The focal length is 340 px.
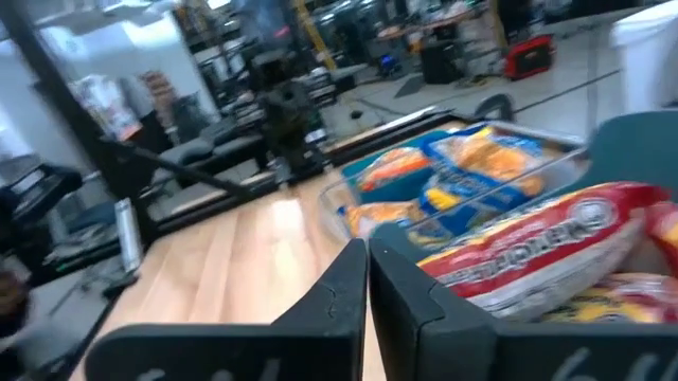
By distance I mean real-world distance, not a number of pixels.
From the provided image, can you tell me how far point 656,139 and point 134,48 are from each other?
188.49 inches

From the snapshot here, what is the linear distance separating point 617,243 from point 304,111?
468mm

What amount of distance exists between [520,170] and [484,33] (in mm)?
4264

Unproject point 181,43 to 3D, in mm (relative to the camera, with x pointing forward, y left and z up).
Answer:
(3964, 1806, 1731)

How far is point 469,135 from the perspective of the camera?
1.254ft

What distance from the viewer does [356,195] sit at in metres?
0.484

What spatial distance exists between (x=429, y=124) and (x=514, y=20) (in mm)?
3773

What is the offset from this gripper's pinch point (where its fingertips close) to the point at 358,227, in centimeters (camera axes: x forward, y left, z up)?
(28.6, -1.4, -2.1)

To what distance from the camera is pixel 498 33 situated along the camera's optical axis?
12.285 feet

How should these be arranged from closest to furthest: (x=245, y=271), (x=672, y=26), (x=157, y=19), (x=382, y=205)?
(x=382, y=205) → (x=245, y=271) → (x=672, y=26) → (x=157, y=19)

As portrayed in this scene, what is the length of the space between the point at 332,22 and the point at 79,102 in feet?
14.862

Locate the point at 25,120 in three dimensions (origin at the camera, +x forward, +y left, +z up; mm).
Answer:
(2782, 2546, 594)

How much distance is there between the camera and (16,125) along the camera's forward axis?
2773mm

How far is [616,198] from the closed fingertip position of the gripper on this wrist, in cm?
15.9

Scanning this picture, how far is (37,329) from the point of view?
0.561m

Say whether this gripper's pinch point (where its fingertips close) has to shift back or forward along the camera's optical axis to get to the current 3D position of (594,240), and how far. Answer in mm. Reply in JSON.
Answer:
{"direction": "forward", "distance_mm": 67}

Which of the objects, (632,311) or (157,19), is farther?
(157,19)

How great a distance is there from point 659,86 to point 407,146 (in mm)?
2364

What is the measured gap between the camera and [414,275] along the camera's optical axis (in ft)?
0.258

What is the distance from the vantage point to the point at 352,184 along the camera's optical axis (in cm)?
50.9

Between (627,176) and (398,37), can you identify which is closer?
(627,176)

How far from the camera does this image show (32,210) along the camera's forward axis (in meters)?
0.756

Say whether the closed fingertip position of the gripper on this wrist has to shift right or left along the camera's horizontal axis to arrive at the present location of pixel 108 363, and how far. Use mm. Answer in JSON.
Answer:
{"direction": "left", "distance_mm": 35}

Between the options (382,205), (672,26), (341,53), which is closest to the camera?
(382,205)

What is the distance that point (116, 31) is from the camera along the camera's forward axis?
12.690 ft

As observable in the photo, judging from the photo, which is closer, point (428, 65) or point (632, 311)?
point (632, 311)

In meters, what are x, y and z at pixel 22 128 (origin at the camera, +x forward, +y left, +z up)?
(2.793, 2.582, 0.526)
